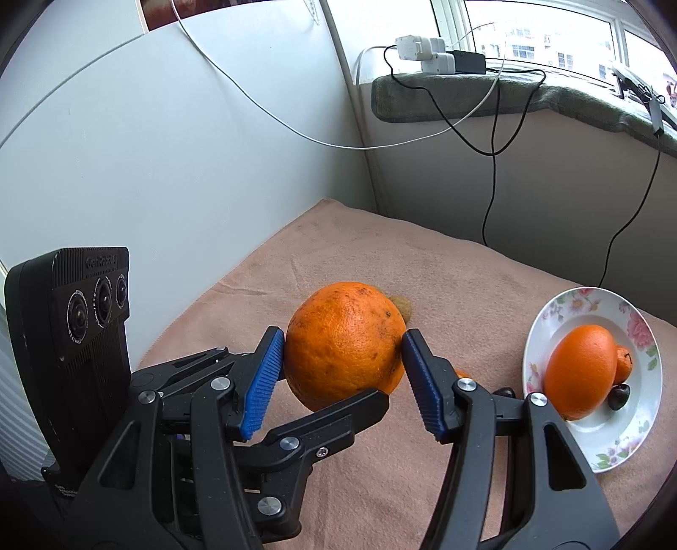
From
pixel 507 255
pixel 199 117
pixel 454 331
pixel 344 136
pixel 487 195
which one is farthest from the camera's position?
pixel 344 136

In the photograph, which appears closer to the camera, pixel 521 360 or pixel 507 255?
pixel 521 360

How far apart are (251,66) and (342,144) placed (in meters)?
0.231

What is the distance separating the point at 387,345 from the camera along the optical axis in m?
0.109

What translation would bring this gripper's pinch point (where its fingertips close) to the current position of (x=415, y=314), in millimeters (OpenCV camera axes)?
(75, 11, 124)

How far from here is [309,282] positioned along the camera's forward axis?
1.071 ft

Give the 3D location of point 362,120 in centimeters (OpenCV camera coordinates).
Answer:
(4.3, -28.6, 45.0)

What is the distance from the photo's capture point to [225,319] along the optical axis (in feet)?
1.036

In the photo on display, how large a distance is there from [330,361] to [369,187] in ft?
1.668

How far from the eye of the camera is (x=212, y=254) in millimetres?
344

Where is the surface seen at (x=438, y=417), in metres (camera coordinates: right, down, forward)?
(0.029, 0.045, 0.065)

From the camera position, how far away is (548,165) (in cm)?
25.9

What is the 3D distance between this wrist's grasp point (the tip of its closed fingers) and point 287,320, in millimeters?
177

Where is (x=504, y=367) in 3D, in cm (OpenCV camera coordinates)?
(14.5, 8.8, 18.4)

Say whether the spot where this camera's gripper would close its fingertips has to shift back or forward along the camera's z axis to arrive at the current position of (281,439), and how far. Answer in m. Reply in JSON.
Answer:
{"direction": "back", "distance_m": 0.060}

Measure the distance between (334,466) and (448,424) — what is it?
0.158 meters

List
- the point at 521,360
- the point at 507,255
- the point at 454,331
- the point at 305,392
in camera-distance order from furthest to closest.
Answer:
1. the point at 507,255
2. the point at 454,331
3. the point at 521,360
4. the point at 305,392

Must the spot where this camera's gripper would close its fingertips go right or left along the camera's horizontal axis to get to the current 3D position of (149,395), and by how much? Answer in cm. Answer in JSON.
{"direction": "left", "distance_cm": 6.7}

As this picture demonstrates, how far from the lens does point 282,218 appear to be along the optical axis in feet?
1.373

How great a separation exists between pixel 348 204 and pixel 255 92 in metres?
0.290

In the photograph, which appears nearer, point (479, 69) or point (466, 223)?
point (479, 69)

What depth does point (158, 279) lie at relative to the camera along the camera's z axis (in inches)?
11.35

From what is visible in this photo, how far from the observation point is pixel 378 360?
0.343 feet

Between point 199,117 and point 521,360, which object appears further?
point 199,117

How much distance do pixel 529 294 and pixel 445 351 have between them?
117 mm

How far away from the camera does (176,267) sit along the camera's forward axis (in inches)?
12.05

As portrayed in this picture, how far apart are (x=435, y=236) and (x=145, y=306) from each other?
16.01 inches
